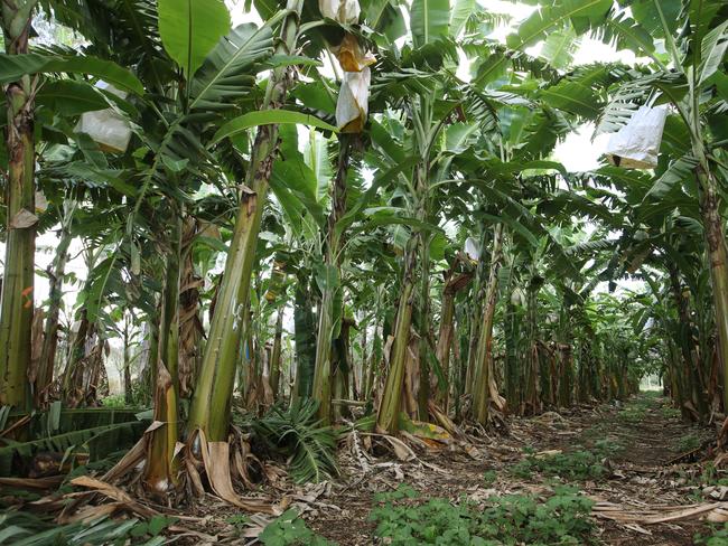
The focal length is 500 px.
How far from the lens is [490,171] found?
4.72 meters

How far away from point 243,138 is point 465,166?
84.6 inches

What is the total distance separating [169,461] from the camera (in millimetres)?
2557

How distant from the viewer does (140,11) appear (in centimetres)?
296

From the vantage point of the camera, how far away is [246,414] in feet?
15.1

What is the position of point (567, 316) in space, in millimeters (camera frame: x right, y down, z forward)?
(4235, 898, 10469)

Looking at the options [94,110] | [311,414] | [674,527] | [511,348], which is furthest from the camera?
[511,348]

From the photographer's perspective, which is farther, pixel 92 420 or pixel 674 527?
pixel 92 420

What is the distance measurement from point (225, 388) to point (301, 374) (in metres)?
1.79

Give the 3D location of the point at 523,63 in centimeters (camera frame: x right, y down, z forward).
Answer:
(154, -202, 484)

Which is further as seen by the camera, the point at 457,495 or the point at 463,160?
the point at 463,160

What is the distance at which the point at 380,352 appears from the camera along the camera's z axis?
5711mm

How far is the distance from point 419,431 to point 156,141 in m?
3.32

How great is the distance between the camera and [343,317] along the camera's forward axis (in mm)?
4391

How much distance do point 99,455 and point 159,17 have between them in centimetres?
236

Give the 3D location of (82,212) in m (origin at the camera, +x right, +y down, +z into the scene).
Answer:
(-2.71, -0.59, 4.83)

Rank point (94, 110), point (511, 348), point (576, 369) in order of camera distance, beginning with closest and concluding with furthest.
point (94, 110), point (511, 348), point (576, 369)

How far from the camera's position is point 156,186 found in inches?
105

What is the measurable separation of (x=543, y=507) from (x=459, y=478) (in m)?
1.33

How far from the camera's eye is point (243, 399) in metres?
7.01

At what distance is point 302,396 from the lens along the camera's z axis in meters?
4.44

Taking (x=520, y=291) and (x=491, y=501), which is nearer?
(x=491, y=501)

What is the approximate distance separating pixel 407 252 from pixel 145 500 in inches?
114
